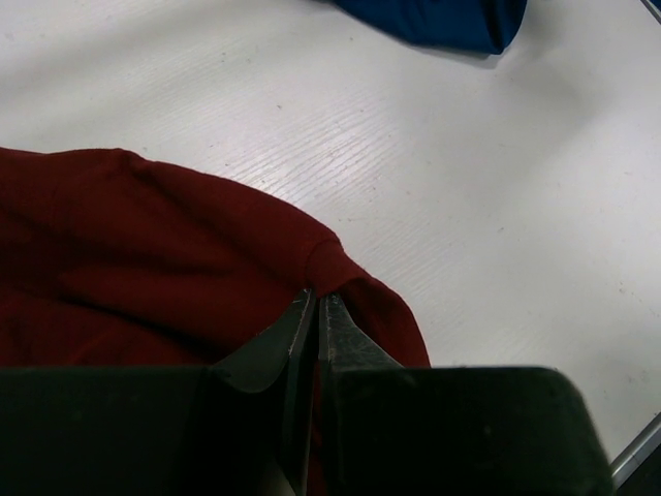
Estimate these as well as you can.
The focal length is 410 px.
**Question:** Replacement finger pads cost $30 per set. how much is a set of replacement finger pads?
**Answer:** $30 per set

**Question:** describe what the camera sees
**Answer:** A dark gripper is over a dark red cloth on a white surface, with part of a blue item at the top edge.

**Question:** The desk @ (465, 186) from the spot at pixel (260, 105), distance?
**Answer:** 17.0 cm

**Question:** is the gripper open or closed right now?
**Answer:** The gripper looks closed, with its finger tips together.

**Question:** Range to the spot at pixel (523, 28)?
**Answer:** 36.1 cm

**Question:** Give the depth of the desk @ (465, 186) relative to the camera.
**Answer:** 31.7 cm

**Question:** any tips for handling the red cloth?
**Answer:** Pinch a raised fold and lift gently.

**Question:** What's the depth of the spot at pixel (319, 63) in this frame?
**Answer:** 32.0 cm

